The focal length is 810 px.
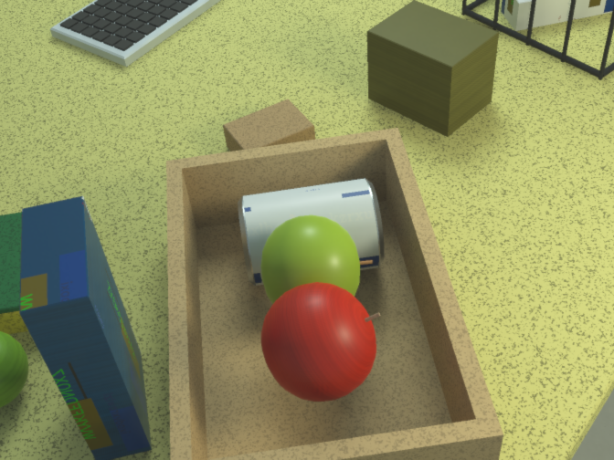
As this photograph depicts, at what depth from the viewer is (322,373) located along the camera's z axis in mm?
496

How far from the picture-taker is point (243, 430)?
0.582 meters

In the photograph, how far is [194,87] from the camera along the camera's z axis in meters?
0.891

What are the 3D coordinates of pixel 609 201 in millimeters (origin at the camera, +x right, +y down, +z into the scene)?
(267, -25, 721)

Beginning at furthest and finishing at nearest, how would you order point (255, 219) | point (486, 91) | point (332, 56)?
point (332, 56) > point (486, 91) > point (255, 219)

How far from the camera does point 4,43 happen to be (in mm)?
987

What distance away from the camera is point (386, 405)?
588mm

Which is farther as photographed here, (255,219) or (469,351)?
(255,219)

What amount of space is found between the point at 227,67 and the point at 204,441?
0.481 m

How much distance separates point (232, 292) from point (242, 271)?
2.4cm

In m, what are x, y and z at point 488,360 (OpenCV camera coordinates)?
(0.136, 0.099, 0.613)

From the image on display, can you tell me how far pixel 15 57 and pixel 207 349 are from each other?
519 millimetres

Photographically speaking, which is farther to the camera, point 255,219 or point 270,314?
point 255,219

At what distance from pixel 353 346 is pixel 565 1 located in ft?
1.908

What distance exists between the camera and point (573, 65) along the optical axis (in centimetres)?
86.1

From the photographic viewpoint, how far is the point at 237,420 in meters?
0.588

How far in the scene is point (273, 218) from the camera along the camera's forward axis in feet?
2.068
